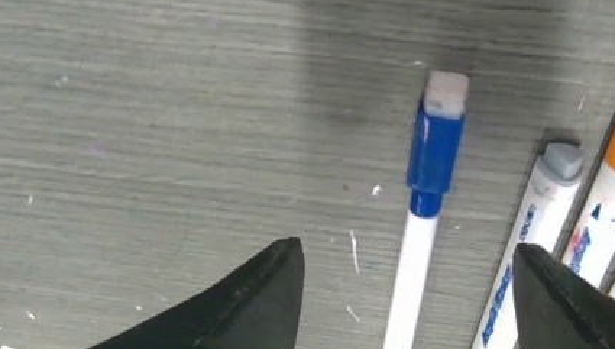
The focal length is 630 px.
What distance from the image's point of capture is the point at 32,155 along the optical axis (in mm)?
206

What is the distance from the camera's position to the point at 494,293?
0.605ft

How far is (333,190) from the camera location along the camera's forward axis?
0.609ft

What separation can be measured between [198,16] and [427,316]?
0.378ft

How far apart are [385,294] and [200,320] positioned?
0.11 metres

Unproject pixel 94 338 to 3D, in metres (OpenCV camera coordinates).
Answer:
(-0.077, 0.061, 0.247)

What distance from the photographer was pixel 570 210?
168 millimetres

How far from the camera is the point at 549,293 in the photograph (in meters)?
0.10

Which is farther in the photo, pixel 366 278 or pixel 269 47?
pixel 366 278

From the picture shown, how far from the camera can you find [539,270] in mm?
114

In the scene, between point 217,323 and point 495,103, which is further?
point 495,103

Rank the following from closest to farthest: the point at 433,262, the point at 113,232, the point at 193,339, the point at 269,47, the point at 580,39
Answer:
the point at 193,339, the point at 580,39, the point at 269,47, the point at 433,262, the point at 113,232

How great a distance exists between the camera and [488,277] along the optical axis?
188 millimetres

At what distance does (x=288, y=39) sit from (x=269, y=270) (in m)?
0.07

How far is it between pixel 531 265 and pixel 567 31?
6.1cm

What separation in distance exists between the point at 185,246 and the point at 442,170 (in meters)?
0.09

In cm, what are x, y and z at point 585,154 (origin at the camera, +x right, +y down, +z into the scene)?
(7.5, -0.5, 15.9)

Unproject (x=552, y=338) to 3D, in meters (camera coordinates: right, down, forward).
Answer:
(0.042, 0.028, 0.101)

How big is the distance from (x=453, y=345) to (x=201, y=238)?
90 mm

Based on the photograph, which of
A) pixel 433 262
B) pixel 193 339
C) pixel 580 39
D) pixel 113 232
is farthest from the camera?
pixel 113 232

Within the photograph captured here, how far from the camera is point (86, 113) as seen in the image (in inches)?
7.61

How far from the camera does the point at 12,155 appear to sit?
8.21 inches

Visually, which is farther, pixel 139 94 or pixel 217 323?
pixel 139 94
